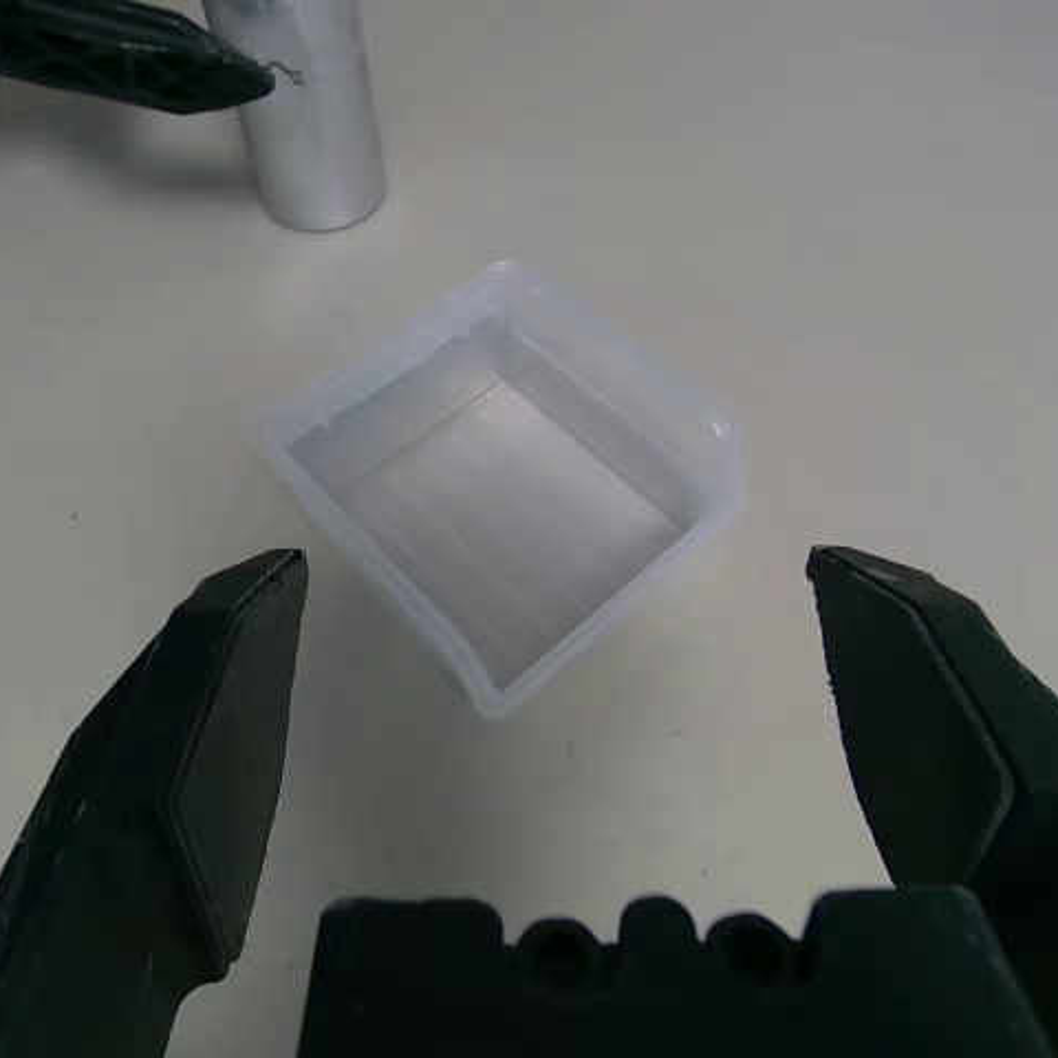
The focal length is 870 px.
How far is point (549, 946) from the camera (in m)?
0.062
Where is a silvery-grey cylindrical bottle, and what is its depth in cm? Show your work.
Pixel: (311, 133)
Edge pixels: (241, 119), (371, 100)
Size in the image = √((371 - 241)² + (119 - 100)²) = 131 px
True size ≈ 5.2 cm
Distance from the camera = focal length × true size / size in the image = 870 × 5.2 / 131 = 34.5 cm
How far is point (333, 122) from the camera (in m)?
0.333
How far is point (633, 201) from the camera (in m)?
0.363
